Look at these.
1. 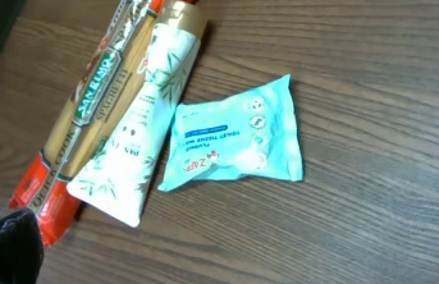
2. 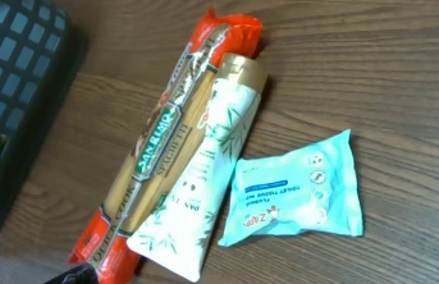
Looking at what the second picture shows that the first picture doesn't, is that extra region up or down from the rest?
Up.
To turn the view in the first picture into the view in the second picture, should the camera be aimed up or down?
Up.
